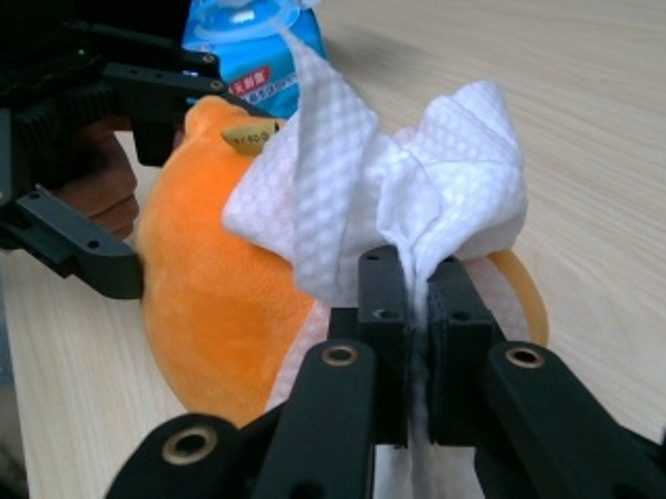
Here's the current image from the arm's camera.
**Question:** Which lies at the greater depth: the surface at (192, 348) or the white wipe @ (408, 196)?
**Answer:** the surface at (192, 348)

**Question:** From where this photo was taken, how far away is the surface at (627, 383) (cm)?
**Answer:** ~17.2 cm

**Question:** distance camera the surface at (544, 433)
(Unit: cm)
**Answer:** ~5.1 cm

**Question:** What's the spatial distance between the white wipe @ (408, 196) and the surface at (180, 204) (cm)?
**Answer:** ~6.9 cm

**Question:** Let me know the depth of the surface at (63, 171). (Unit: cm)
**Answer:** ~21.2 cm

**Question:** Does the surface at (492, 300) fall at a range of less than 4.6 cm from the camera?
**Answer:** no

